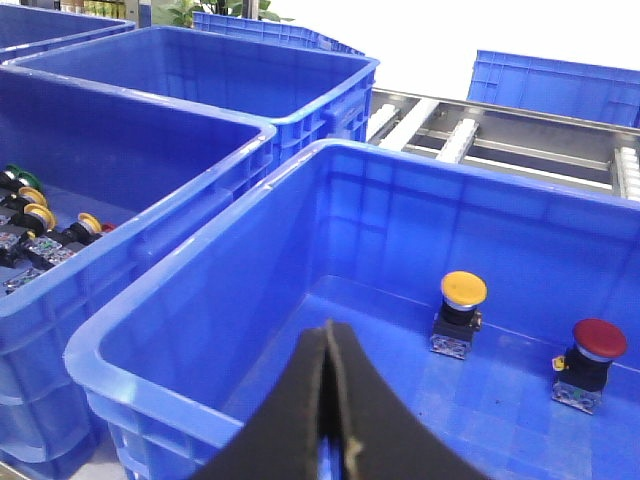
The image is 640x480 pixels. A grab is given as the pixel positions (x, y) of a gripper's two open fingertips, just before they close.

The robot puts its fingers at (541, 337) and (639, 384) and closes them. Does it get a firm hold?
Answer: Yes

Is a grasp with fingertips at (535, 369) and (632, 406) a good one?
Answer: No

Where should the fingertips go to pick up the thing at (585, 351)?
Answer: [[550, 342], [628, 380]]

